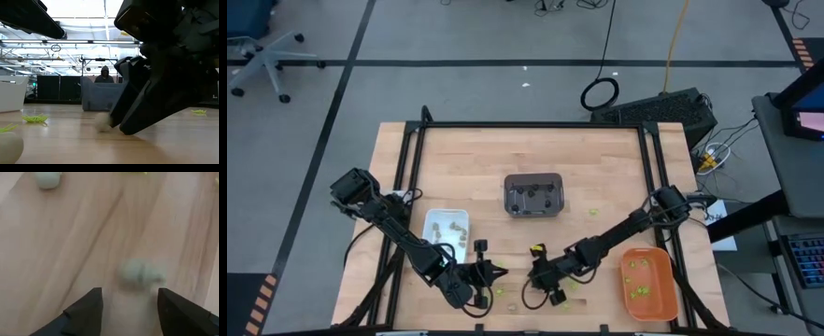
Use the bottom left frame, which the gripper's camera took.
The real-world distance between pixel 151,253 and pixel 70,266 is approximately 2 inches.
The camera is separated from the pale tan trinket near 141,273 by 5 inches.
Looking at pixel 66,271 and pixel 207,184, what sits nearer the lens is pixel 66,271.
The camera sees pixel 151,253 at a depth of 5 inches.
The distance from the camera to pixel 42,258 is 5 inches.
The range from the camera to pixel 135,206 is 6 inches.
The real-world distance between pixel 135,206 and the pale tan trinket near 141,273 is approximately 2 inches.
